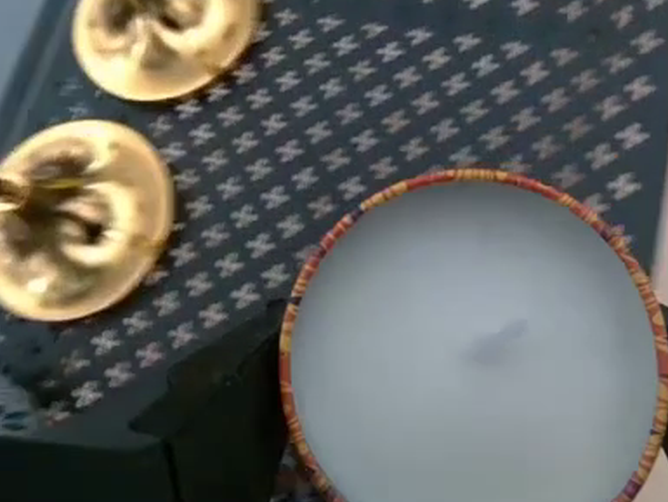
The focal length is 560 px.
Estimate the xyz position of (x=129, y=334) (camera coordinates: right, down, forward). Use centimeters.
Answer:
(-6.2, 2.6, 18.6)

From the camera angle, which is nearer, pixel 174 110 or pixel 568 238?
pixel 568 238

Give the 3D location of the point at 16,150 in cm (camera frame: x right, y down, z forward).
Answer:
(-10.8, -3.5, 21.1)

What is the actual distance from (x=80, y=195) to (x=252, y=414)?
4.91 inches

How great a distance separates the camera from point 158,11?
190mm

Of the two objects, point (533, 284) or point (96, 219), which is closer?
point (533, 284)

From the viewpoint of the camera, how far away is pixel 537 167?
0.528 feet

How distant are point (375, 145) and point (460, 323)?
0.10m

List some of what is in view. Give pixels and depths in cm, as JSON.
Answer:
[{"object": "small round pot", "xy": [472, 369], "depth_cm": 8.2}]

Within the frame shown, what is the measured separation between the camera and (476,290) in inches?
3.26

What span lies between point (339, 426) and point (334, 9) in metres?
0.15

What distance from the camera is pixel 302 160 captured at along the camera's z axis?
0.18 m

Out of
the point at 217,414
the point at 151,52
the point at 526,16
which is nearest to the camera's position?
the point at 217,414

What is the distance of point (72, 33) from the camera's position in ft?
0.71

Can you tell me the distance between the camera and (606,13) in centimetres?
16.5

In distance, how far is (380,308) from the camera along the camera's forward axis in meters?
0.09

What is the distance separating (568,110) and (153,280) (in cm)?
14.0

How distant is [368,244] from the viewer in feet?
0.28
